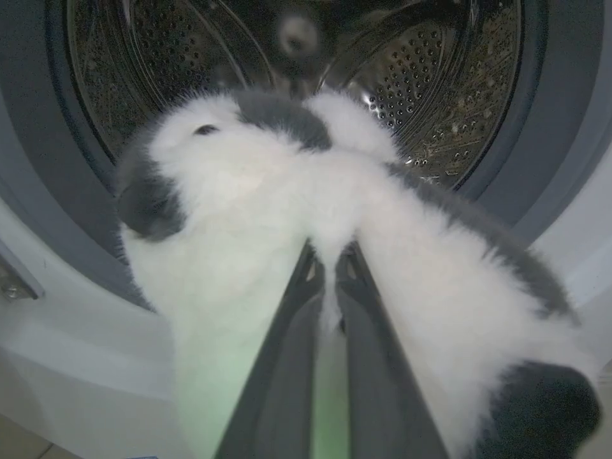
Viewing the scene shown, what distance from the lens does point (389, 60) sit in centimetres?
49.2

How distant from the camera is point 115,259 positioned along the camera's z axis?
0.681 ft

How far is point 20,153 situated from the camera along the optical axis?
160 mm

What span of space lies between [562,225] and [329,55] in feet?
1.39

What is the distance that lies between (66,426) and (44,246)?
0.761 ft

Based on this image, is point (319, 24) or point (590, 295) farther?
point (319, 24)

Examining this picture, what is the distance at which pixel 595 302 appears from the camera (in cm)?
22.2

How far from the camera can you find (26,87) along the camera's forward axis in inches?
6.09

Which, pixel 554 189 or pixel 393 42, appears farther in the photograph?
pixel 393 42

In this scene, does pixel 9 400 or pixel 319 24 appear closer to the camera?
pixel 9 400

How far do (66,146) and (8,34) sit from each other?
65 mm

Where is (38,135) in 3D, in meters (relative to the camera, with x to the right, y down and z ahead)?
(-0.137, -0.048, 0.167)

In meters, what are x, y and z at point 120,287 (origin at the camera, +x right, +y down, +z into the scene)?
(-0.125, 0.039, 0.221)

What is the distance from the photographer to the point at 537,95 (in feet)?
0.57

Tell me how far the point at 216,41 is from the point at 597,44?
1.565 ft

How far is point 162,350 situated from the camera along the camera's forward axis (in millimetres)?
272

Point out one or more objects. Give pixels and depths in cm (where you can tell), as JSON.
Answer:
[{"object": "plush toy", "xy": [231, 210]}, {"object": "washing machine", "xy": [607, 210], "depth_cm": 18.9}]

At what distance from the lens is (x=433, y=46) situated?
1.557 feet
